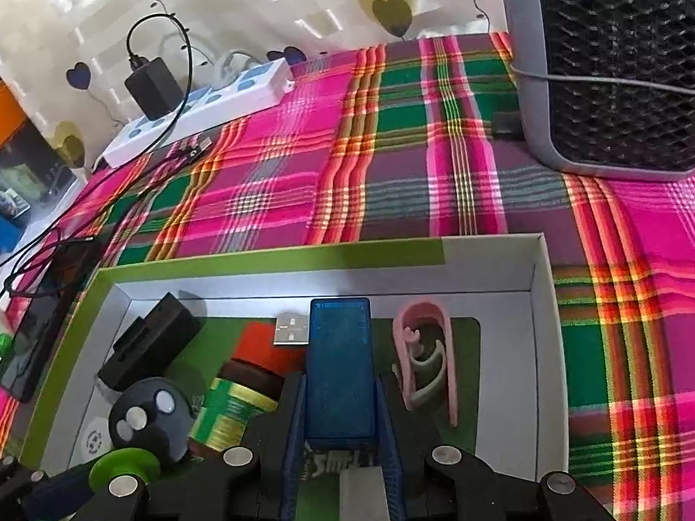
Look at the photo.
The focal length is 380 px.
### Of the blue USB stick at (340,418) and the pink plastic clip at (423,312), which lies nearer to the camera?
The nearer one is the blue USB stick.

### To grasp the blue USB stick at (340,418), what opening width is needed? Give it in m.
Roughly 0.021 meters.

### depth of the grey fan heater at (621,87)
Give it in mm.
Roughly 114 millimeters from the viewpoint.

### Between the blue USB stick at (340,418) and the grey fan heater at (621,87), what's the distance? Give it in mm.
About 179 millimeters.

